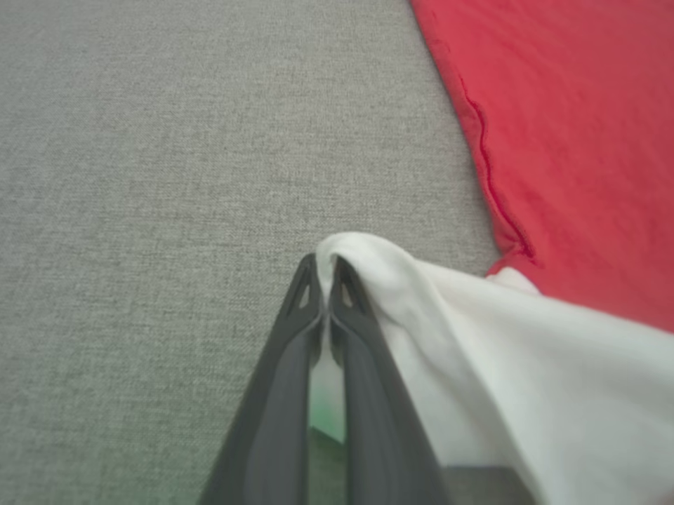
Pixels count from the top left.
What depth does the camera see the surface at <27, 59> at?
17.0 centimetres.
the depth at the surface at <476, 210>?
13.3 centimetres.
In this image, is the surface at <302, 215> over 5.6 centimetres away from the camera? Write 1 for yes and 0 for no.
1
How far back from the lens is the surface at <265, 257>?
11.7 centimetres.
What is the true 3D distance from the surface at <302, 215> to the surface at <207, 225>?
3.5 centimetres.
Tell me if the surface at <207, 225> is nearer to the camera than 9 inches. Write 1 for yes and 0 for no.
1
